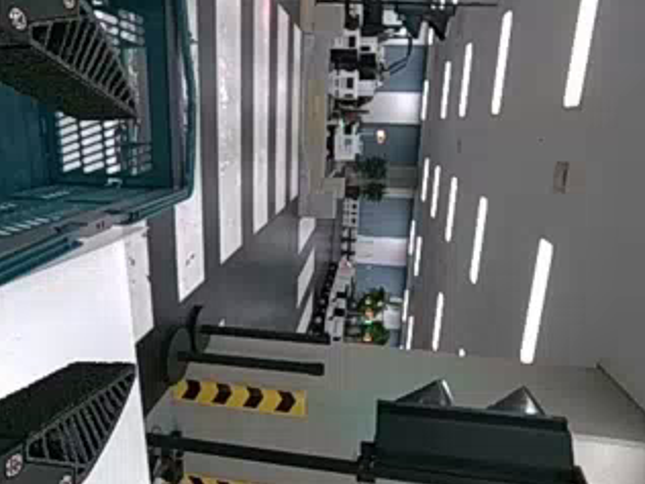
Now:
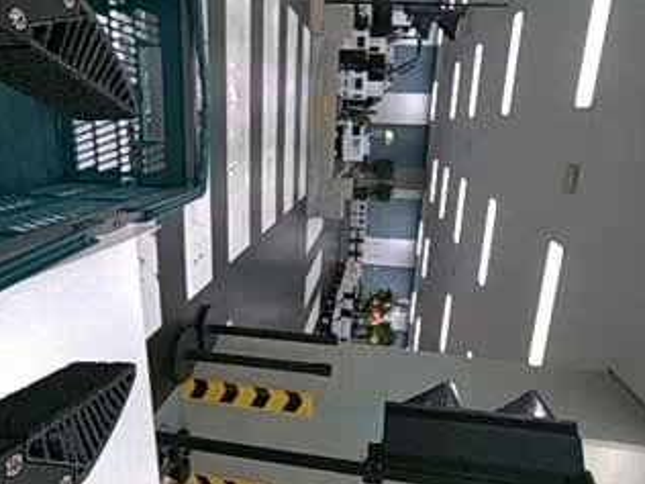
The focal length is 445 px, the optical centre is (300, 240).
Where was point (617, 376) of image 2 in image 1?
[607, 374]
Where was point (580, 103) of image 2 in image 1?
[569, 102]
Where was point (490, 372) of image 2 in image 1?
[482, 370]
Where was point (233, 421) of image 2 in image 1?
[226, 422]
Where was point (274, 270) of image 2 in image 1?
[266, 270]
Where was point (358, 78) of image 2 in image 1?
[349, 78]
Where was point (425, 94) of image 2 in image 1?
[416, 94]
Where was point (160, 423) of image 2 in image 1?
[152, 425]
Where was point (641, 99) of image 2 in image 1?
[629, 98]
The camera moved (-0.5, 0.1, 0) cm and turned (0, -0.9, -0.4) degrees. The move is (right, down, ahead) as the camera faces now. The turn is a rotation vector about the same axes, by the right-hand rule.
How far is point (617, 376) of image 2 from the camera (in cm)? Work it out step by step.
In image 1: (607, 374)
Lens distortion: small
With the camera's turn undone = (607, 374) rotated by (0, 0.9, 0.4) degrees = (616, 378)
Shift in y = 378 - 376 = 2 px, too small to triangulate
Depth by eye ≈ 282.2 cm
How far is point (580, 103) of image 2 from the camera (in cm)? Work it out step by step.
In image 1: (569, 102)
Lens distortion: small
With the camera's turn undone = (569, 102) rotated by (0, 0.9, 0.4) degrees = (580, 103)
Shift in x = 580 - 580 = 0 px, too small to triangulate
Depth by eye ≈ 361.0 cm
